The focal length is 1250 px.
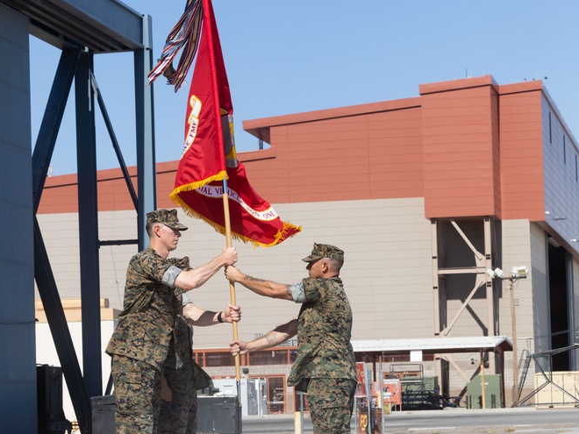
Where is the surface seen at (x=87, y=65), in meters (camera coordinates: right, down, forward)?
(-5.12, -3.85, 31.50)

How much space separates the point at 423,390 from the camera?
59172 mm

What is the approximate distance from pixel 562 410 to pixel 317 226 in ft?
77.6

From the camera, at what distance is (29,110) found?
29.1 metres

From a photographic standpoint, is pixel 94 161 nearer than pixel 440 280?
Yes

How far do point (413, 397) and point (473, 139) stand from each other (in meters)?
14.8

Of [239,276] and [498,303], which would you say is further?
[498,303]

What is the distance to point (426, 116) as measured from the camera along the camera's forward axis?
6555 centimetres

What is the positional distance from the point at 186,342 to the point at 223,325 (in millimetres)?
57362

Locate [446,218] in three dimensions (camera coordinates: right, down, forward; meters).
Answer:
(8.29, 0.10, 66.22)

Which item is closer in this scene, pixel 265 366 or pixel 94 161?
pixel 94 161

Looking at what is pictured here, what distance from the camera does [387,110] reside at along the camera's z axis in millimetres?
66374

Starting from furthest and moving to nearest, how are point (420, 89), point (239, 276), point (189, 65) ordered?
point (420, 89) > point (189, 65) > point (239, 276)

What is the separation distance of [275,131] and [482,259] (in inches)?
516

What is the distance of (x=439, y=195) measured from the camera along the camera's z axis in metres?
65.7

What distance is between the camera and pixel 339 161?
67559 millimetres

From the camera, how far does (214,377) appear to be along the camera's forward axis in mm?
65187

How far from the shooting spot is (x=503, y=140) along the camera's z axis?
67588mm

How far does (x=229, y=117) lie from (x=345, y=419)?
4.20 metres

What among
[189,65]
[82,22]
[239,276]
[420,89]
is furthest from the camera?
[420,89]

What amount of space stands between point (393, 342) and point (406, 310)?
9959 millimetres

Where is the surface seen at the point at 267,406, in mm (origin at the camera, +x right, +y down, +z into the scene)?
(-1078, 9148, 59939)

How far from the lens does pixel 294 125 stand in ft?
223
